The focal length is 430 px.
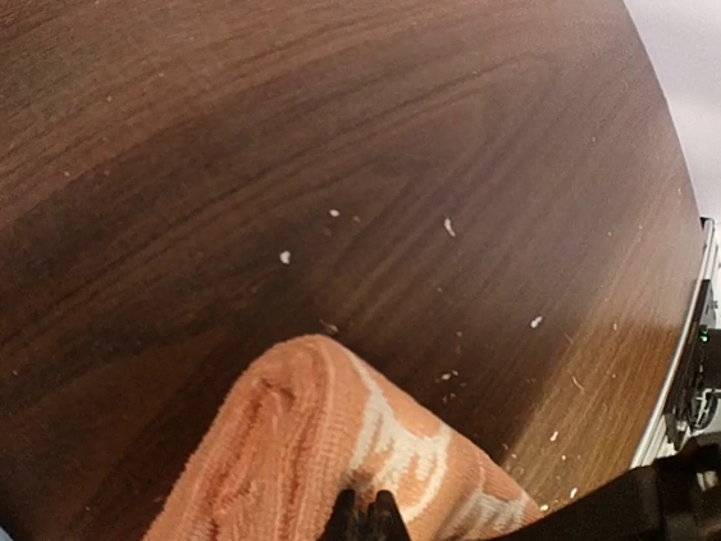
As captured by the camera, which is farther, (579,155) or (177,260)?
(579,155)

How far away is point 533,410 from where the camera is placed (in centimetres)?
18.5

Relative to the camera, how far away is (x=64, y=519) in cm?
8.1

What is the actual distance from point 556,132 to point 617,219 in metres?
0.084

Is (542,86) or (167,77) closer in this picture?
(167,77)

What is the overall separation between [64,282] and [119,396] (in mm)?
32

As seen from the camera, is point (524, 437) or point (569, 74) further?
point (569, 74)

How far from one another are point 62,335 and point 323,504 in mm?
74

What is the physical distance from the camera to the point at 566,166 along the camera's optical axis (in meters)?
0.214

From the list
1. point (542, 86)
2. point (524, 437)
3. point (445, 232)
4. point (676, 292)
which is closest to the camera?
point (445, 232)

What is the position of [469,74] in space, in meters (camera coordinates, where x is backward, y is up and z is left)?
(-0.173, 0.086, -0.048)

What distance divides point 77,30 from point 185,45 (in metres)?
0.033

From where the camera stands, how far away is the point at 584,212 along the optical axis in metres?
0.221

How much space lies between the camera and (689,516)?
81 mm

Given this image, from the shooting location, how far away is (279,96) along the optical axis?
0.124 meters

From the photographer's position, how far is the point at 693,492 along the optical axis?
0.292 ft

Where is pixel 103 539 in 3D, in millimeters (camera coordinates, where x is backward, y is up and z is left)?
(-86, -72, 70)

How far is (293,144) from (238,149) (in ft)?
0.058

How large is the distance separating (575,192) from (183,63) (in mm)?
203

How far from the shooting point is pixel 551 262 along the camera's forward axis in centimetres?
19.8

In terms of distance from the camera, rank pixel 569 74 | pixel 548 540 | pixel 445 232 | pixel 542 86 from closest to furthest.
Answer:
1. pixel 548 540
2. pixel 445 232
3. pixel 542 86
4. pixel 569 74

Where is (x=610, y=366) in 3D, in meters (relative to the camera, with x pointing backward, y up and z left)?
(-0.234, -0.058, -0.156)

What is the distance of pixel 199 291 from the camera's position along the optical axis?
0.356ft
